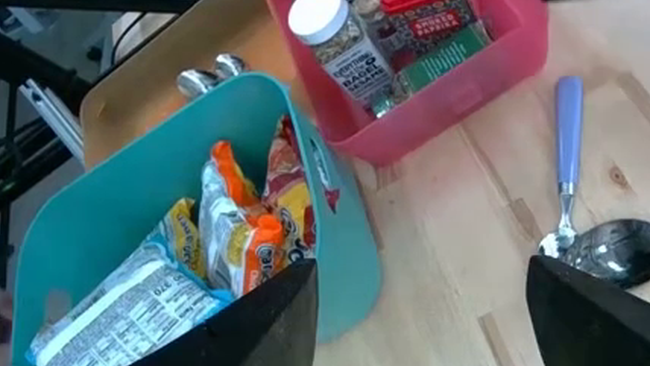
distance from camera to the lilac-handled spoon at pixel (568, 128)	34 centimeters
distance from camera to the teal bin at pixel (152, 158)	42 centimeters
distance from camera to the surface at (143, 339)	36 centimeters
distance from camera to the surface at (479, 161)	37 centimeters
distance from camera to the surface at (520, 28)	33 centimeters
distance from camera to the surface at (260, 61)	55 centimeters
